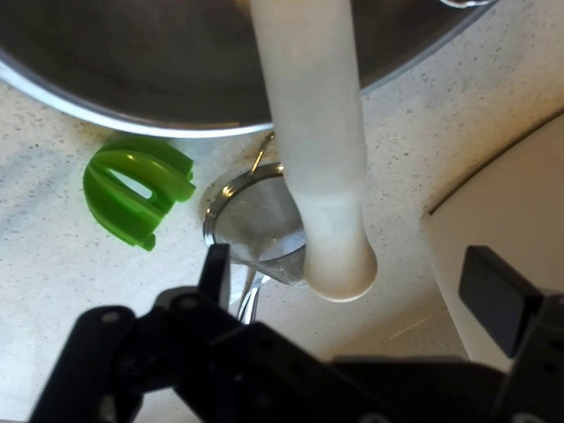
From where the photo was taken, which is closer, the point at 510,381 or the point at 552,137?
the point at 510,381

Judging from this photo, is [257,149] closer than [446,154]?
Yes

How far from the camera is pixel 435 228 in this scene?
1.272ft

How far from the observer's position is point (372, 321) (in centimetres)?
56.1

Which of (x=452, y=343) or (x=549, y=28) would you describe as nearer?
(x=549, y=28)

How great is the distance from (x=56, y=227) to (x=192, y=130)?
0.468 ft

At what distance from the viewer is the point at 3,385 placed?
15.83 inches

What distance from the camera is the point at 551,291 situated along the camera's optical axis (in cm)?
29.6

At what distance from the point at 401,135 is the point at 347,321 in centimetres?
29.5

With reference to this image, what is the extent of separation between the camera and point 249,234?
31.8 cm

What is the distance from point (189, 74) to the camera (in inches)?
8.30

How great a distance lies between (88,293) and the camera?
0.337m

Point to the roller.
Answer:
(316, 135)

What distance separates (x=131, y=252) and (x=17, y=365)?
0.183 m

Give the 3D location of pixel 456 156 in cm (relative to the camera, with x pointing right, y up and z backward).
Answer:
(13.9, 4.4, -34.9)

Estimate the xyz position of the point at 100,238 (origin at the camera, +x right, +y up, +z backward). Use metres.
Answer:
(-0.127, -0.019, -0.296)

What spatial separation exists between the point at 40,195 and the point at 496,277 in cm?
24.5

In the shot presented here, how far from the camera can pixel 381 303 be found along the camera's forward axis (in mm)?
525
